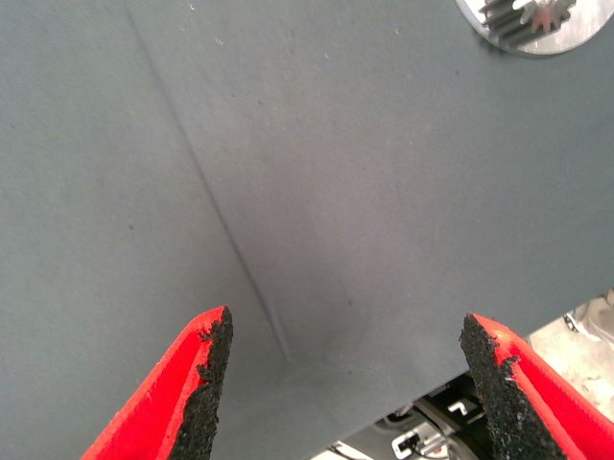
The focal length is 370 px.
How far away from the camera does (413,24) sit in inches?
8.50

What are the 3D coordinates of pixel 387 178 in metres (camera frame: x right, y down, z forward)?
(0.044, -0.033, 0.224)

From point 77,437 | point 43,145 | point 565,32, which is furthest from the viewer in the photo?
point 565,32

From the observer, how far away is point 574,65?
24.5 cm

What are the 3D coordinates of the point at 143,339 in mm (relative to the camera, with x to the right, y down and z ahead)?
(-93, 58, 202)

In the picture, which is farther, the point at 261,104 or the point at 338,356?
the point at 338,356

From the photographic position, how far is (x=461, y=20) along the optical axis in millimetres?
222

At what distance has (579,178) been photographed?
256mm

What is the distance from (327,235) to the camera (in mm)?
220

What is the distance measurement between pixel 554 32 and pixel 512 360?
0.220 m

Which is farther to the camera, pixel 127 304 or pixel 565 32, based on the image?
pixel 565 32

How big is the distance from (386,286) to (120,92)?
0.597 ft

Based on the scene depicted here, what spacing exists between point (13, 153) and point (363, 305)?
0.200m

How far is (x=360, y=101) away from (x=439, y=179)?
0.070 m

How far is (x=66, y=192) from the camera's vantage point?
185mm

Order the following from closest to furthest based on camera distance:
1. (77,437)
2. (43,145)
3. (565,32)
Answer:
(43,145) < (77,437) < (565,32)

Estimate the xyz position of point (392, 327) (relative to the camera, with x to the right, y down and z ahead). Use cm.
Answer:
(5.1, 6.0, 23.8)

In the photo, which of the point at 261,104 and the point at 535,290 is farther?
the point at 535,290

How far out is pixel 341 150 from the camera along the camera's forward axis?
8.49 inches

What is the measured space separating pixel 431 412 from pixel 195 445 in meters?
0.704

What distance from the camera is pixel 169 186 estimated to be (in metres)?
0.195

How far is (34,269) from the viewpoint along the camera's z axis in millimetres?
186

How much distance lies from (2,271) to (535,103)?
0.322 meters
